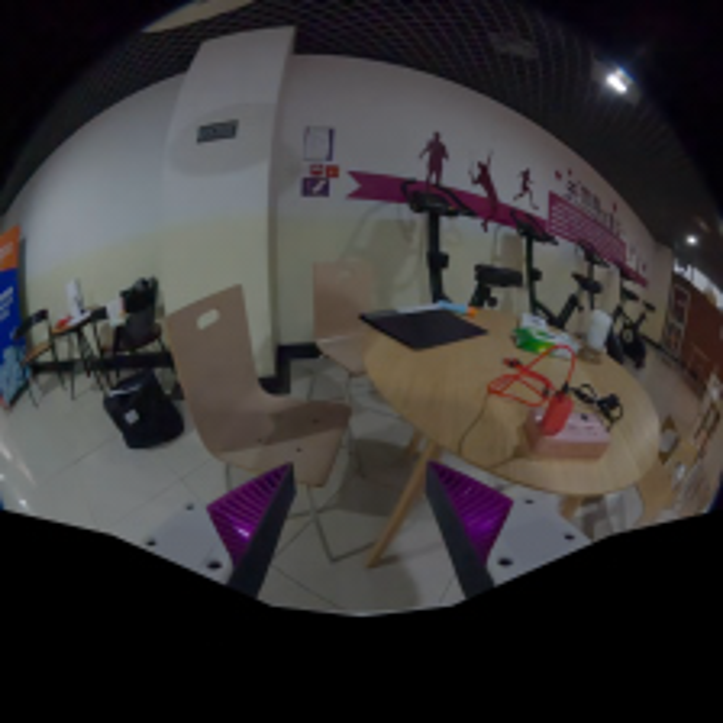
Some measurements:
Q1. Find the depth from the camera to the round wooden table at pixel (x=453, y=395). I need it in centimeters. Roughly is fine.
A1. 48 cm.

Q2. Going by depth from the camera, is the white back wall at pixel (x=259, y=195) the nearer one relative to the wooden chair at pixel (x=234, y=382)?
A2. No.

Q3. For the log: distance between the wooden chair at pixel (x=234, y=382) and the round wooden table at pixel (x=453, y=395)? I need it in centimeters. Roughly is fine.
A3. 71 cm.

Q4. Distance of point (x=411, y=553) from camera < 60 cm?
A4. No.

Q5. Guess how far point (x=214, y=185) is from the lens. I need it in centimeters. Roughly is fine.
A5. 117 cm.

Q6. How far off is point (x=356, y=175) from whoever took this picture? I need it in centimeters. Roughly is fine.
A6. 176 cm.

